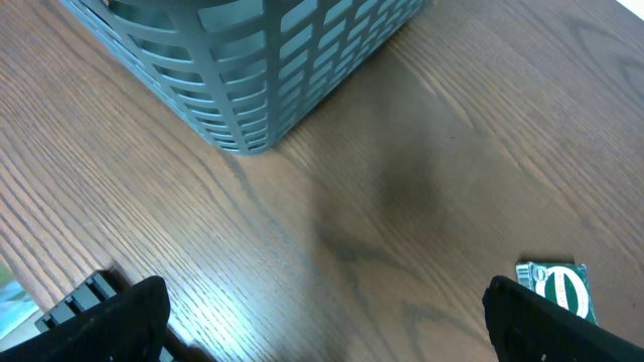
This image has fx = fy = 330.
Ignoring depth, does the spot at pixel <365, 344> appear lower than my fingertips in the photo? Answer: Yes.
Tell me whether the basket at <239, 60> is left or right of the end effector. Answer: Left.
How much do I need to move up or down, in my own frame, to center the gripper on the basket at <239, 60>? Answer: Up 55 mm.
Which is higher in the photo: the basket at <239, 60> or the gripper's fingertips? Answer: The basket at <239, 60>.
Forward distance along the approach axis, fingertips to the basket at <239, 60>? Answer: 100 mm.
